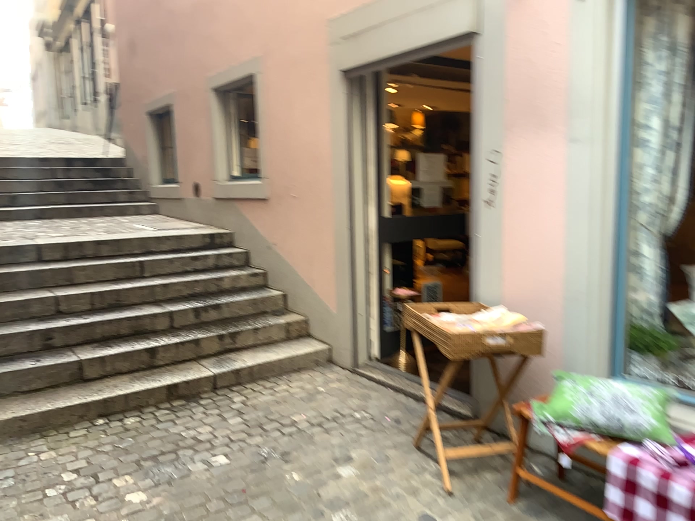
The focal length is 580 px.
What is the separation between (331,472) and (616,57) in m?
2.33

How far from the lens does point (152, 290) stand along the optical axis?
4719 millimetres

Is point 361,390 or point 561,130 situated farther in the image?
point 361,390

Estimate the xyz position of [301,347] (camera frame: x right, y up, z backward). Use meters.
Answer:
(-0.30, -0.65, -4.38)

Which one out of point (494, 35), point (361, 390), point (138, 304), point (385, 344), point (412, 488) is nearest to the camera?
point (412, 488)

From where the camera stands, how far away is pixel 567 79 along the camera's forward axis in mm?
2707

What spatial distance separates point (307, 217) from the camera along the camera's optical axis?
4676 mm

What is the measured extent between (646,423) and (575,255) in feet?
2.75

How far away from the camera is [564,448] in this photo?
228 cm

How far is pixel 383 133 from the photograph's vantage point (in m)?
4.14

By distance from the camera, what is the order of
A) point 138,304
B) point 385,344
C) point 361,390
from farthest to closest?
1. point 138,304
2. point 385,344
3. point 361,390

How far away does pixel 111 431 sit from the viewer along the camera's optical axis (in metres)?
3.31

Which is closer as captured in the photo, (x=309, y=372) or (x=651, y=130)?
(x=651, y=130)

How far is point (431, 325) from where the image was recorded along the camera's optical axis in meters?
2.65

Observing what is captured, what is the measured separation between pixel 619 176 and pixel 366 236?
186 cm

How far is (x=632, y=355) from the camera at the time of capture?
2783 millimetres

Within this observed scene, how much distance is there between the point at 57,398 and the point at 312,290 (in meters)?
2.01

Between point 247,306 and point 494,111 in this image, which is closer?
point 494,111

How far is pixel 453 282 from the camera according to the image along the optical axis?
15.3 ft

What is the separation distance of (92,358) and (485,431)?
8.57 ft

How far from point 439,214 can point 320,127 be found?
4.05 ft

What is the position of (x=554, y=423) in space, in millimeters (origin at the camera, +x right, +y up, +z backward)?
(854, -654, -2332)

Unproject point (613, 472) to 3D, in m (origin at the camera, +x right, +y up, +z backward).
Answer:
(1.00, -0.78, -2.13)
